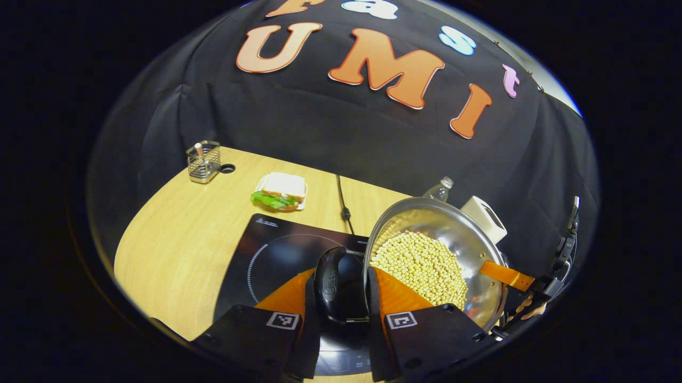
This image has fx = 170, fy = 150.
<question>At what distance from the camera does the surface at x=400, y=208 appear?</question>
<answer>19.4 cm.</answer>
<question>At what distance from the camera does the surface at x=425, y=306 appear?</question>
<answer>6.4 cm.</answer>
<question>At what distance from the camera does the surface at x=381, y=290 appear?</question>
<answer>9.0 cm.</answer>
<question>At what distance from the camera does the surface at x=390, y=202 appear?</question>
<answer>62.6 cm.</answer>
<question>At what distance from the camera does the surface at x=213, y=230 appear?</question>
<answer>28.6 cm.</answer>
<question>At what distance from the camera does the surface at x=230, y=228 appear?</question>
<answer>31.1 cm.</answer>
